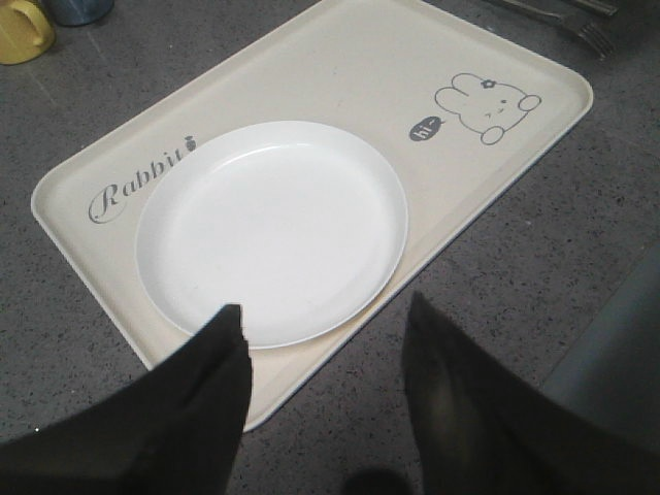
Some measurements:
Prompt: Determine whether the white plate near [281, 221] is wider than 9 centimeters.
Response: yep

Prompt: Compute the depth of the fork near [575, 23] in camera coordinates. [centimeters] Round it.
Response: 45

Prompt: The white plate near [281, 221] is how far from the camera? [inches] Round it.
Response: 14

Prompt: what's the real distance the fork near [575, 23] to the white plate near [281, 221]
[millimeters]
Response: 323

